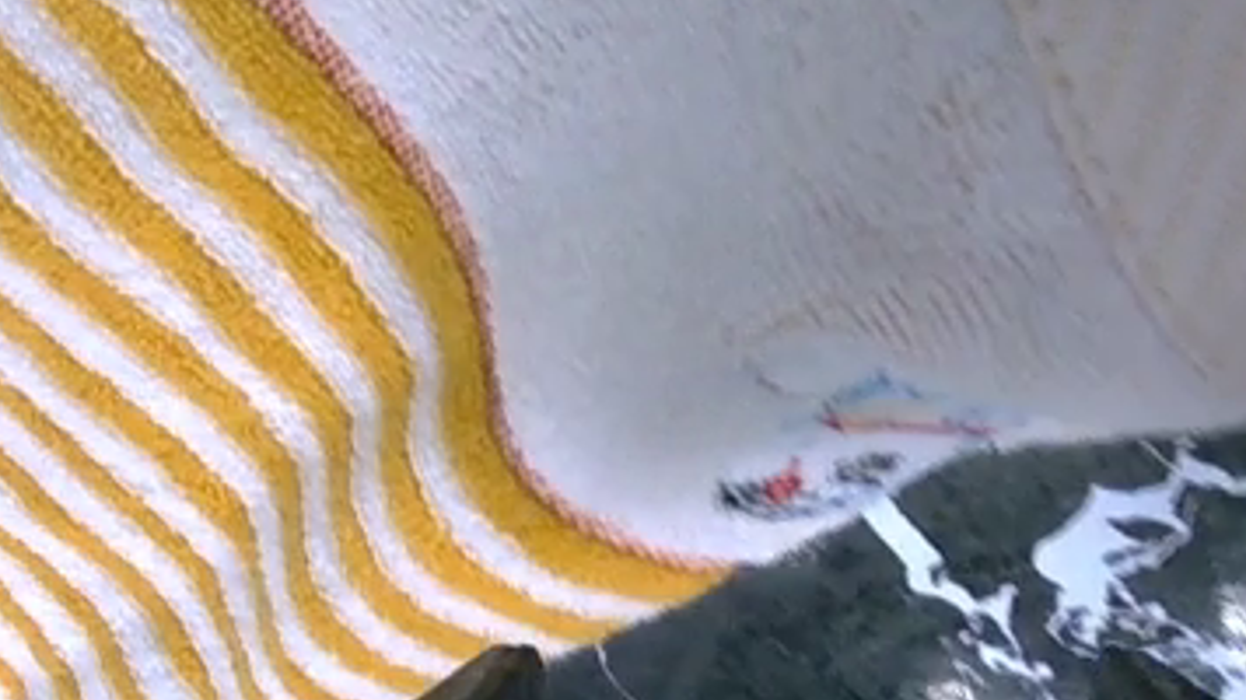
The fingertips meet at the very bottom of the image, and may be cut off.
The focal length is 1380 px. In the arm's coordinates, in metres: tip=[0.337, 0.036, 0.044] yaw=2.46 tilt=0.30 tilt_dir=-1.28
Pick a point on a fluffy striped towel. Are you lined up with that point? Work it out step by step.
Fluffy striped towel: at (376, 159)
Going straight down, the gripper lands at: (891, 456)
Error right in the image ≈ -0.057 m
Error up in the image ≈ 0.043 m
Image right, in the arm's axes = (cos(yaw), sin(yaw)) = (cos(2.46), sin(2.46)) = (-0.777, 0.630)
Image up, in the arm's axes = (-sin(yaw), cos(yaw)) = (-0.630, -0.777)
Move = error right · image right + error up · image up = -0.057 · (-0.777, 0.630) + 0.043 · (-0.630, -0.777) = (0.017, -0.069) m
New position = tip + move = (0.337, 0.036) + (0.017, -0.069) = (0.354, -0.033) m
Length of the move = √(0.017² + (-0.069)²) = 0.071 m
Lined up (within 0.02 m)? 0.071 ≥ 0.02, so no
